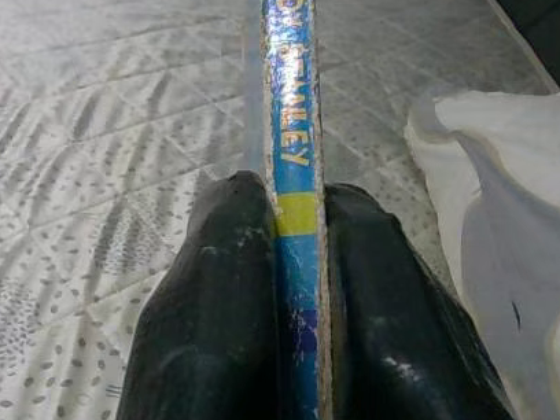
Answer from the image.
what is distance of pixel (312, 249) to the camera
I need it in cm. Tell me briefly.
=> Pixel (312, 249) appears at a camera distance of 7.8cm.
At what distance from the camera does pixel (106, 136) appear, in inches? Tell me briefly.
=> The z-distance from the camera to pixel (106, 136) is 24.4in.
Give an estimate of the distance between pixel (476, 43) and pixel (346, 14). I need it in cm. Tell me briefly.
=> Pixel (476, 43) and pixel (346, 14) sit about 24.5cm from each other.
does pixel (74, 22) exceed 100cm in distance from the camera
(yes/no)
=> No
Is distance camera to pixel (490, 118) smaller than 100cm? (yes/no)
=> Yes
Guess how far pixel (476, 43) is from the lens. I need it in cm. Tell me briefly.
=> Looking through the camera, pixel (476, 43) is about 101.5cm away.
